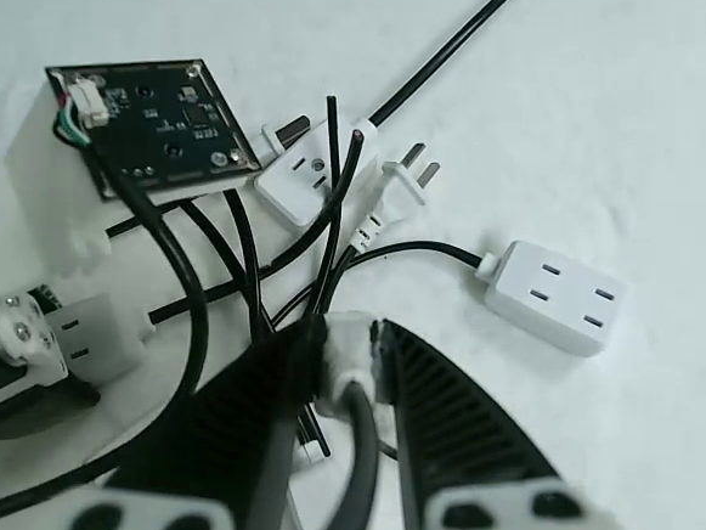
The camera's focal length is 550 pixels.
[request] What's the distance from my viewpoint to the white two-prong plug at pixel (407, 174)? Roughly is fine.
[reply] 9 in.
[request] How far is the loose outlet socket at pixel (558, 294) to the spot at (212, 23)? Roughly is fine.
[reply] 8 in.
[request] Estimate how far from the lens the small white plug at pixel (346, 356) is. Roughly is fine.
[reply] 5 in.
